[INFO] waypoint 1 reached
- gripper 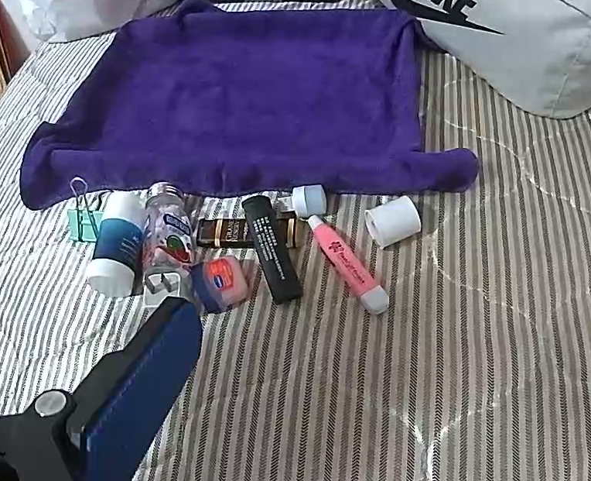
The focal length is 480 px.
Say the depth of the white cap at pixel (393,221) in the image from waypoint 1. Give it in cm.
About 32.0 cm.

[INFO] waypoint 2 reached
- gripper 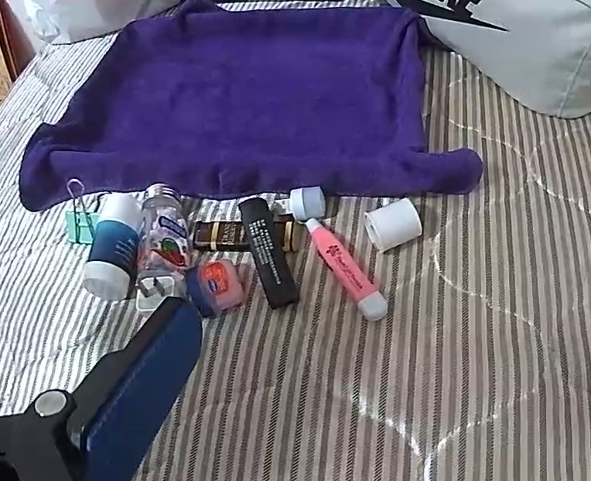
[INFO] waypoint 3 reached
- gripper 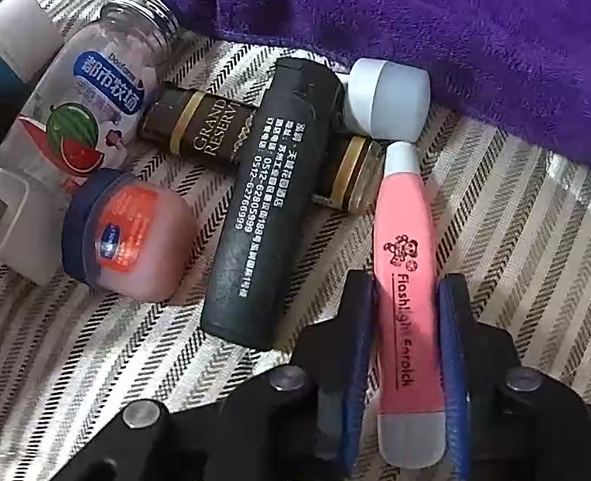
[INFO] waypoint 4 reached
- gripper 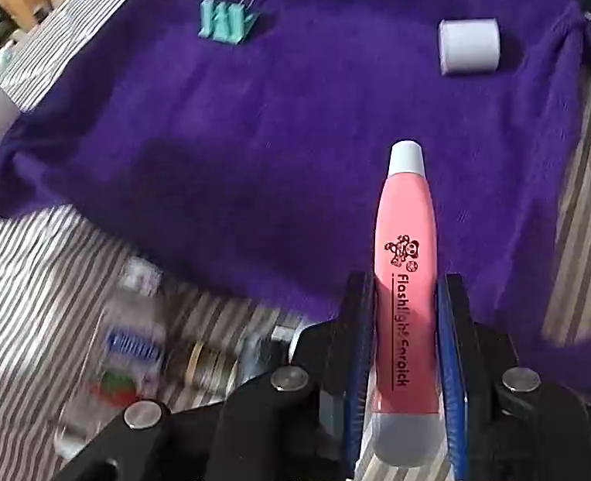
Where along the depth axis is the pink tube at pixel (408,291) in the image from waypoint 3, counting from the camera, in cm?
About 11.5 cm.

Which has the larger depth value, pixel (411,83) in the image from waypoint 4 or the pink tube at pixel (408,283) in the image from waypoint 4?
Pixel (411,83) in the image from waypoint 4.

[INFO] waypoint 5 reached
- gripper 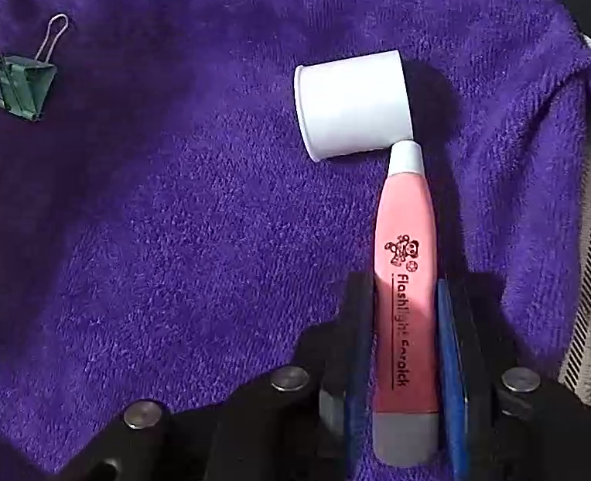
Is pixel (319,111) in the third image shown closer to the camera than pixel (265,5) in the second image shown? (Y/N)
Y.

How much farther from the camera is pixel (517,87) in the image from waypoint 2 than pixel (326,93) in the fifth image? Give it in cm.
23.5 cm.

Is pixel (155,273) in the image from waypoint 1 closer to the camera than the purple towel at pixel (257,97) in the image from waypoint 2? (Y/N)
Y.

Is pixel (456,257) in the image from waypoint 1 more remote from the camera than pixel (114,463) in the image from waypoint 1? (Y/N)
Y.

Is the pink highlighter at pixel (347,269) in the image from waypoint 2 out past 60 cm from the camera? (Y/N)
N.

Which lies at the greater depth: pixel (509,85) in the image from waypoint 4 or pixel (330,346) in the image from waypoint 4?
Pixel (509,85) in the image from waypoint 4.

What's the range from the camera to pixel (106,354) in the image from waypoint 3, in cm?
About 13.7 cm.

